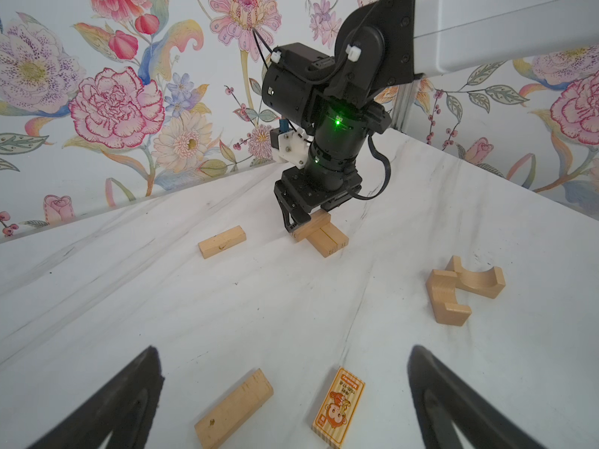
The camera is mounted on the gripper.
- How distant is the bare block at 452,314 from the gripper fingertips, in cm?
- 29.6 cm.
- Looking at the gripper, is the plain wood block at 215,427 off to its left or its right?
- Left.
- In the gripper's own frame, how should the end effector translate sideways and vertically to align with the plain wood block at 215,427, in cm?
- 6.3 cm to the left; 18.1 cm down.
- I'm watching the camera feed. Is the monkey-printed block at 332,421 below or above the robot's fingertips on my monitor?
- Below.
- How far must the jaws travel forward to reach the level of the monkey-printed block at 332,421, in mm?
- 69 mm.
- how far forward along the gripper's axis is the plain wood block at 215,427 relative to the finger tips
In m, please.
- 0.067 m.
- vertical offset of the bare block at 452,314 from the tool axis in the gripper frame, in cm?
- 14.5 cm down.
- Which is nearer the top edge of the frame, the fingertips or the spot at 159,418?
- The fingertips.
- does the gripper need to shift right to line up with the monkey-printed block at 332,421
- Yes.
